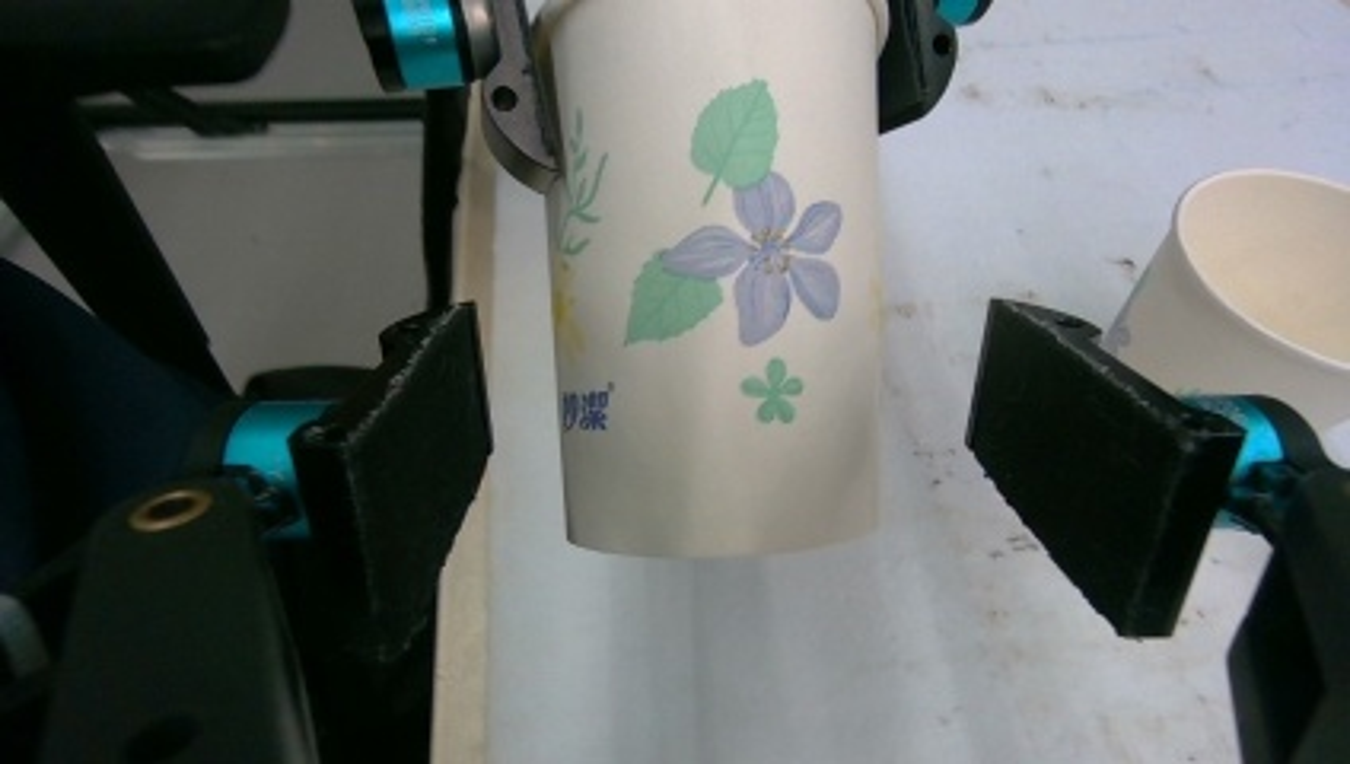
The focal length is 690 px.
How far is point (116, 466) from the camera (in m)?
0.261
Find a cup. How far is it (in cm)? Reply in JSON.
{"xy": [717, 288], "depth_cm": 9.2}
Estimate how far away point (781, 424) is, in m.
0.096
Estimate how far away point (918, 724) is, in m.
0.182
